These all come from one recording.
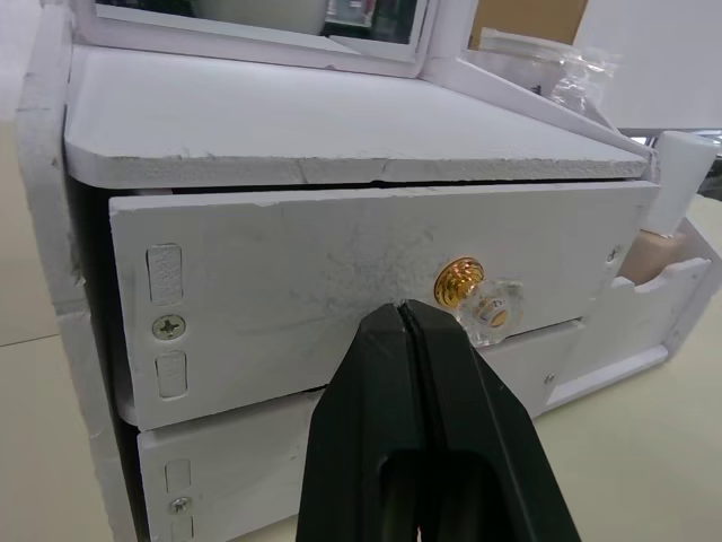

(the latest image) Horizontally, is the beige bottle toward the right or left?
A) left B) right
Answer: B
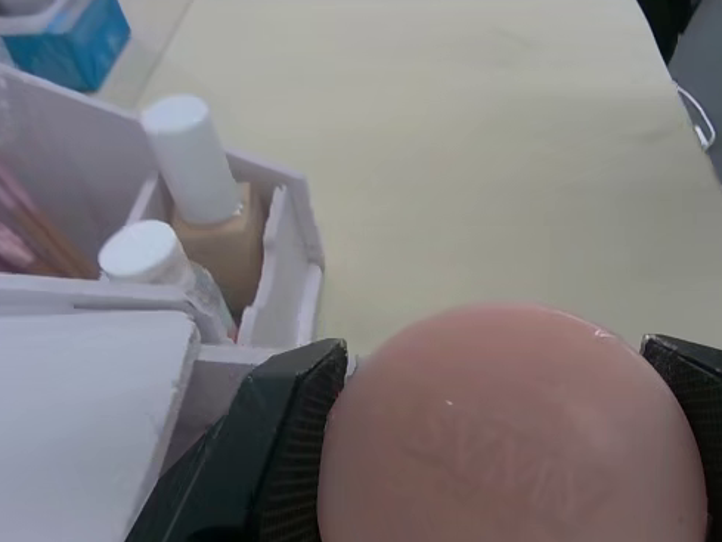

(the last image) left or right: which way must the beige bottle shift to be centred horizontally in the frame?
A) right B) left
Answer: A
